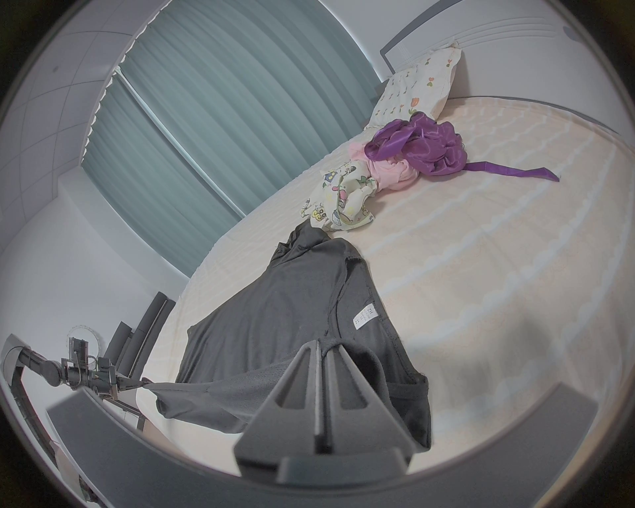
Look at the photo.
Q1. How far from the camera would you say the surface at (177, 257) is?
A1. The depth is 205cm.

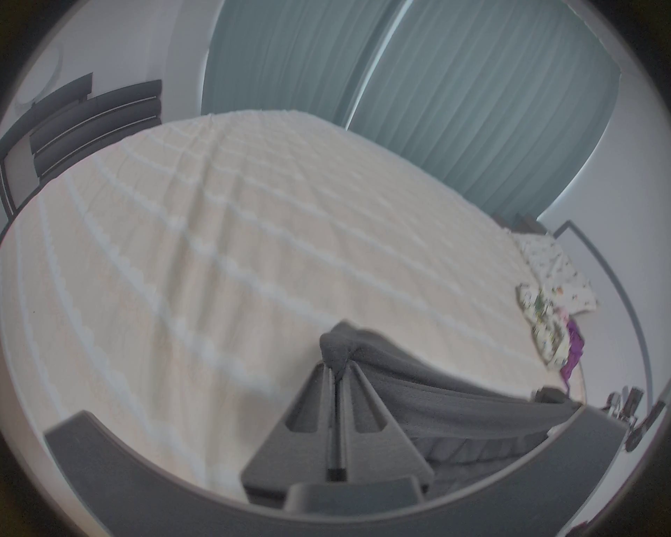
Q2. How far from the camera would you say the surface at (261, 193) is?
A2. The depth is 25cm.

